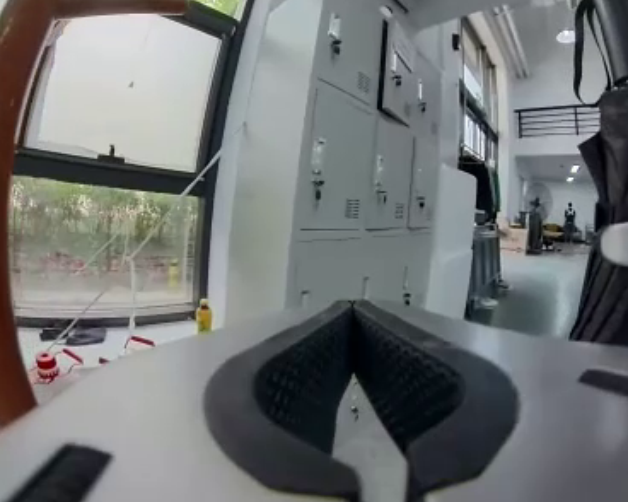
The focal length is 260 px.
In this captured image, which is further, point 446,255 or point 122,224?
point 446,255

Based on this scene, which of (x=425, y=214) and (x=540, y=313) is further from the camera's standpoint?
(x=540, y=313)

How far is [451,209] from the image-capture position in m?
1.32

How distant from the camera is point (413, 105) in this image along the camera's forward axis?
37.38 inches

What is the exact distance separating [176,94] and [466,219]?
5.800ft

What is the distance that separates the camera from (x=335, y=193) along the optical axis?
0.77 meters

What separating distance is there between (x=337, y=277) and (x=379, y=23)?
3.198ft

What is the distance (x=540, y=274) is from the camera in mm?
2621

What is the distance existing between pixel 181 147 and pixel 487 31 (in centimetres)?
563.3

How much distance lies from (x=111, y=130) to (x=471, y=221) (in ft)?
6.69

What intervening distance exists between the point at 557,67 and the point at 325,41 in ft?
22.32

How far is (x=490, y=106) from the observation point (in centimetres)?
403.7

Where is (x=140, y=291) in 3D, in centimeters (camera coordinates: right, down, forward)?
(-81.2, 22.3, 116.2)

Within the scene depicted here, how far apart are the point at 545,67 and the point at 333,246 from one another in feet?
22.93

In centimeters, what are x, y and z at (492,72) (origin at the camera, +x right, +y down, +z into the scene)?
(394.0, -374.6, 392.3)

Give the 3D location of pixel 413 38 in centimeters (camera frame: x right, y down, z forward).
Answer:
(80.4, -171.8, 153.7)

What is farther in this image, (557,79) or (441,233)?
(557,79)

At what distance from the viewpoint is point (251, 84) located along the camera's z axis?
89.7 centimetres

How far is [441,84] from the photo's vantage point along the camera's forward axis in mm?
1096

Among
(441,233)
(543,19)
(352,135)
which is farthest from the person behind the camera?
(543,19)

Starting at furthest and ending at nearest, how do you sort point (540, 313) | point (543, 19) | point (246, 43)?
1. point (543, 19)
2. point (540, 313)
3. point (246, 43)

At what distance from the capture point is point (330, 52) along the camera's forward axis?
2.050ft

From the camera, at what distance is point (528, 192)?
4.24 metres
